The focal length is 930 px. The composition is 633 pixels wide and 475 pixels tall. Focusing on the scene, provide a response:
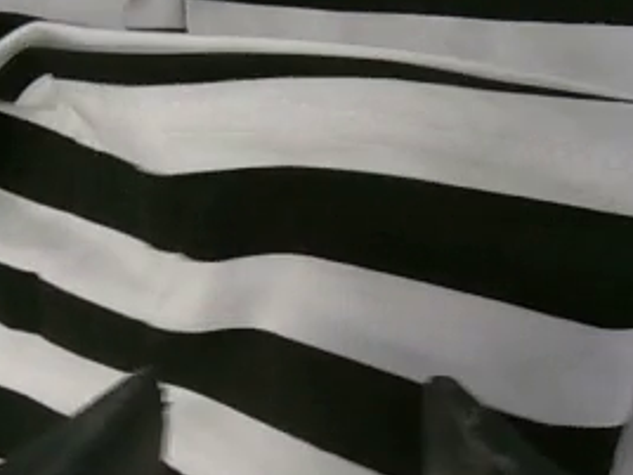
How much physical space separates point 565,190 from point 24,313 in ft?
0.50

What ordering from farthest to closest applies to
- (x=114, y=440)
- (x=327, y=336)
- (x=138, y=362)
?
(x=138, y=362)
(x=327, y=336)
(x=114, y=440)

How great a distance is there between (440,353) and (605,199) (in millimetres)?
47

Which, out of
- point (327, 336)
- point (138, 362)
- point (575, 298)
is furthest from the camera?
point (138, 362)

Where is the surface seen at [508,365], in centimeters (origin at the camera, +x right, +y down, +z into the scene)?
(3.9, 2.6, 18.6)

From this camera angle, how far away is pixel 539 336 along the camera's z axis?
0.597ft

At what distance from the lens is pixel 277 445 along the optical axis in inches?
8.54

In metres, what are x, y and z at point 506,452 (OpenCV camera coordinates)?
(0.022, 0.025, 0.105)

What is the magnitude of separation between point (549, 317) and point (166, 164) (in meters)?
0.09

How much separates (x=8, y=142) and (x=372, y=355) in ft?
0.38

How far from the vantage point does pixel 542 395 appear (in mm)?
183

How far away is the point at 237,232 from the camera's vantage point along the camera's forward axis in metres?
0.21

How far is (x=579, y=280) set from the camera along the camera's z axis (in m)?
0.18

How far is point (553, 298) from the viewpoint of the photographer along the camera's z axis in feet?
0.59

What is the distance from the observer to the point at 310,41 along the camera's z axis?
0.20 m

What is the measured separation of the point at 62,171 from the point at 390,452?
0.11m

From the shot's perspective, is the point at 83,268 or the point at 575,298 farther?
the point at 83,268

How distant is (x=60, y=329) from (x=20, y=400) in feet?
0.10

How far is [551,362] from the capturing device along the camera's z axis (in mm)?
182

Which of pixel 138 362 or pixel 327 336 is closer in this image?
pixel 327 336

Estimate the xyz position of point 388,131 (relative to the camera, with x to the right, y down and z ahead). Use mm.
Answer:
(15, -21, 189)

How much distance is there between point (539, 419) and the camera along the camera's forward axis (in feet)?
0.60

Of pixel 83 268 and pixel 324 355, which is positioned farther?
pixel 83 268
